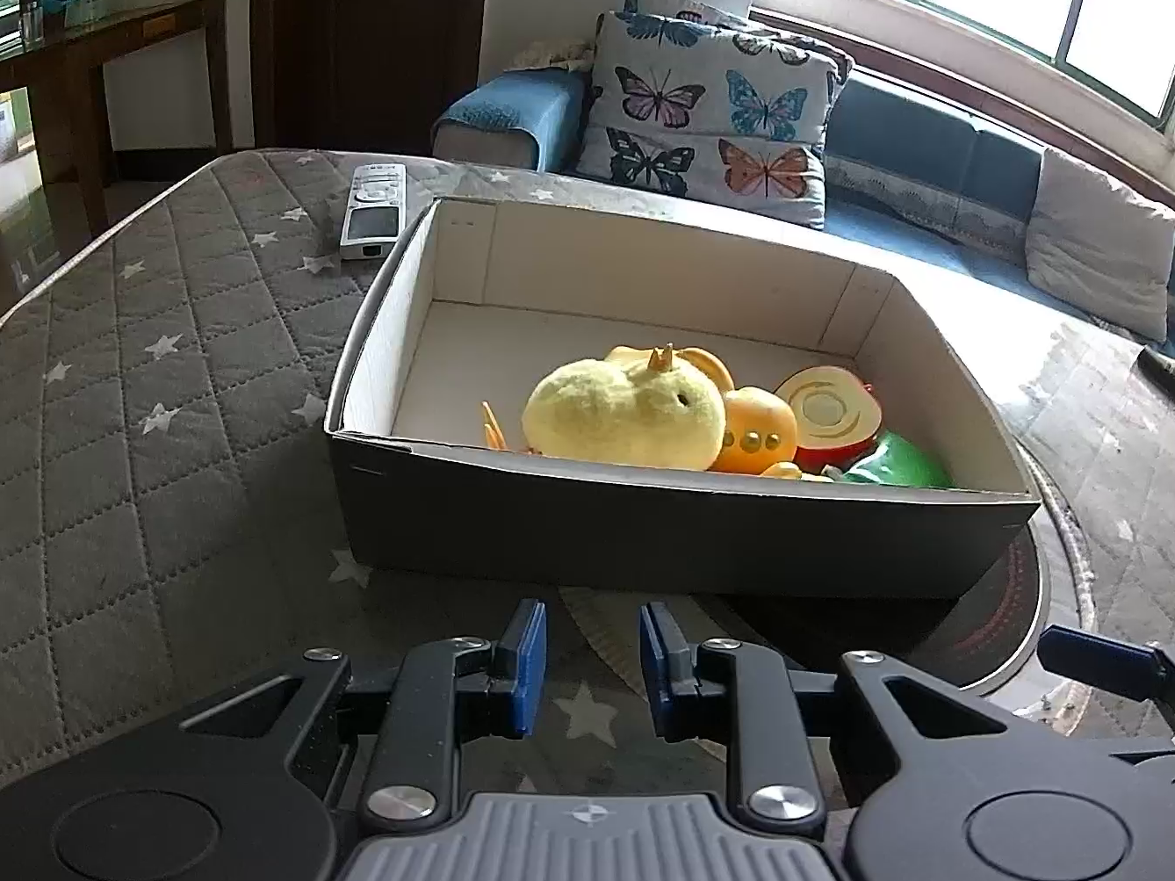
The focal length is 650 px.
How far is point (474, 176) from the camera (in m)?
0.548
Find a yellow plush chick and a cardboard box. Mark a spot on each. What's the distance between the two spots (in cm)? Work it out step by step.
Yellow plush chick: at (639, 408), depth ≈ 23.1 cm
Cardboard box: at (483, 298), depth ≈ 36.7 cm
Difference in the image plane ≈ 11.0 cm
Depth difference = 36.7 - 23.1 = 13.6 cm
Straight-line distance = √(difference in the image plane² + depth difference²) = √(11.0² + 13.6²) = 17.5 cm
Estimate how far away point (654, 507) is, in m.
0.212
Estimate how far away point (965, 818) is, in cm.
5.2
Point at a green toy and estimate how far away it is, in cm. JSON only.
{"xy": [897, 464], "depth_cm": 29.1}
